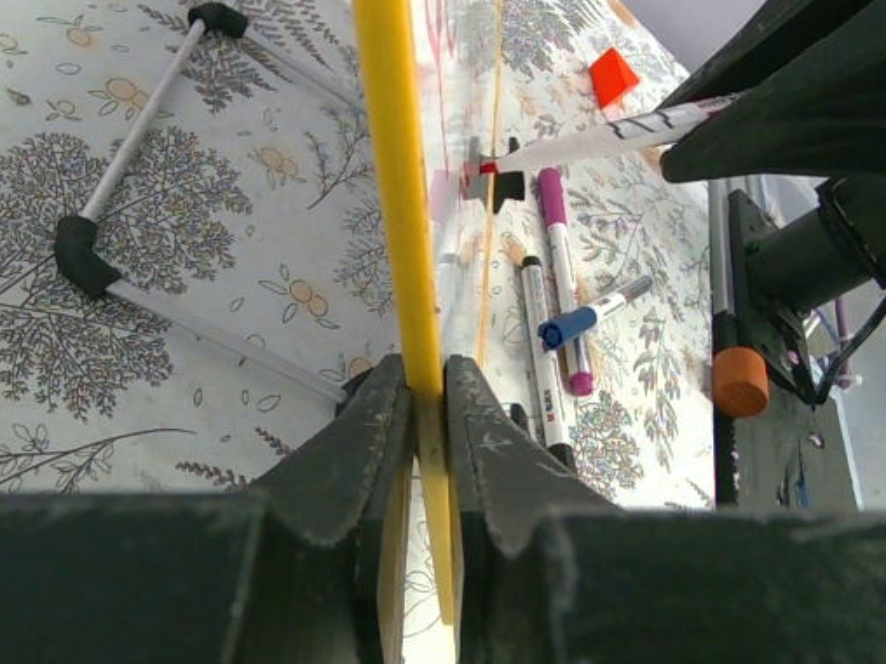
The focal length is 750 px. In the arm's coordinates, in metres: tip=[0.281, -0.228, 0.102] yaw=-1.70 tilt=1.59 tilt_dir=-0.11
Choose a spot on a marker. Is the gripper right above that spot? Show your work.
Marker: at (560, 332)
Going straight down, the gripper lands at: (224, 529)
Offset right in the image ≈ 0.129 m
Offset up in the image ≈ 0.119 m
Image right, in the arm's axes = (cos(yaw), sin(yaw)) = (cos(-1.70), sin(-1.70)) = (-0.129, -0.992)
Image up, in the arm's axes = (-sin(yaw), cos(yaw)) = (0.992, -0.129)
Move = offset right · image right + offset up · image up = 0.129 · (-0.129, -0.992) + 0.119 · (0.992, -0.129) = (0.101, -0.143) m
Target = tip + move = (0.281, -0.228) + (0.101, -0.143) = (0.382, -0.371) m
Length of the move = √(0.101² + (-0.143)²) = 0.175 m
Lined up (within 0.02 m)? 0.175 ≥ 0.02, so no
